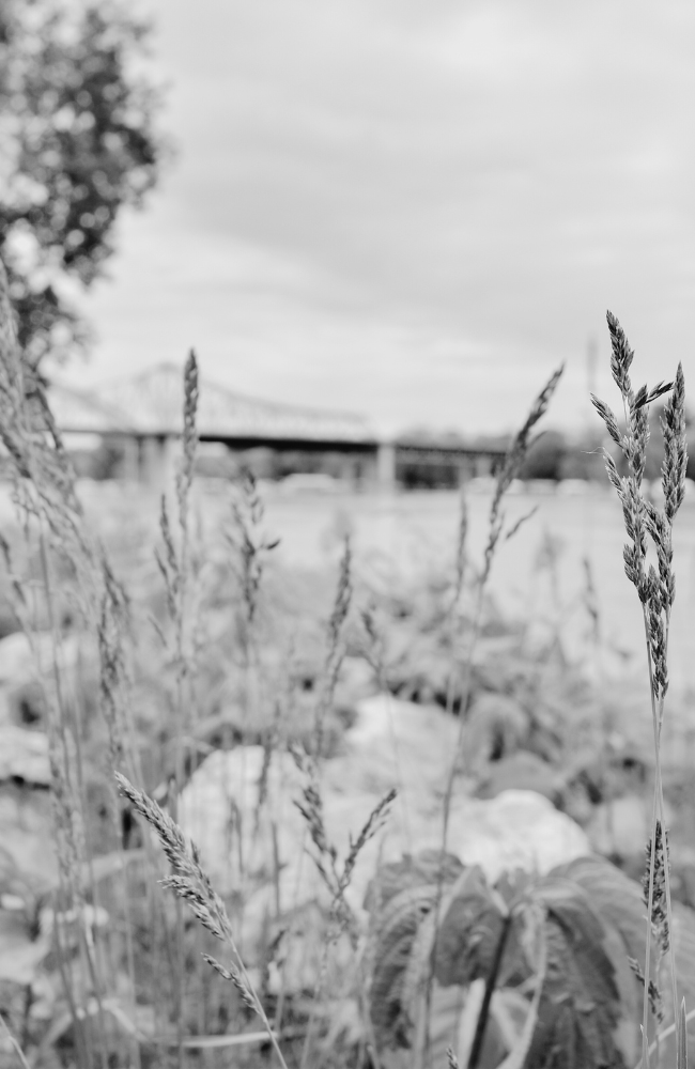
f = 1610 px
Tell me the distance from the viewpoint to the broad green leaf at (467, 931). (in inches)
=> 32.9 inches
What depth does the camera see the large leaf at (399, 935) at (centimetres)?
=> 83.9 centimetres
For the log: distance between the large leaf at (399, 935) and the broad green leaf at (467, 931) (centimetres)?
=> 3.6 centimetres
